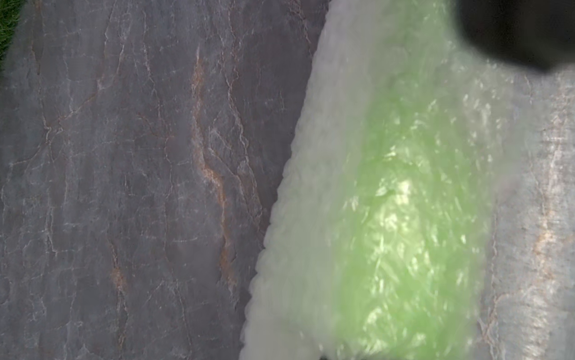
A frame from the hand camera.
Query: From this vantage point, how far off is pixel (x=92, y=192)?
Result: 29.2cm.
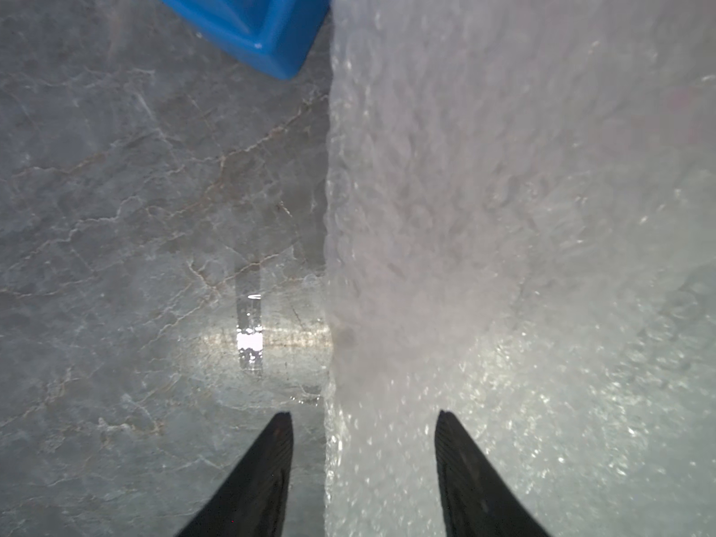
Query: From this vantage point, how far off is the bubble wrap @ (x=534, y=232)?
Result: 11.9cm.
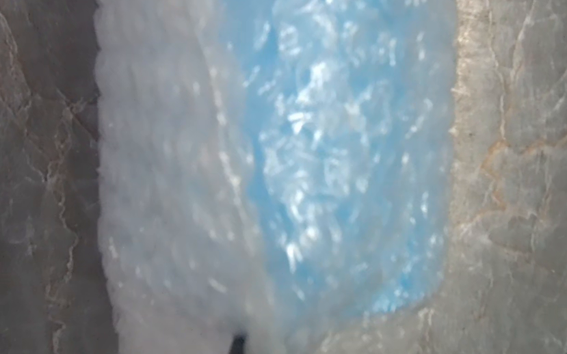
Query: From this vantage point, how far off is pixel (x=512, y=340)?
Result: 19.8cm.
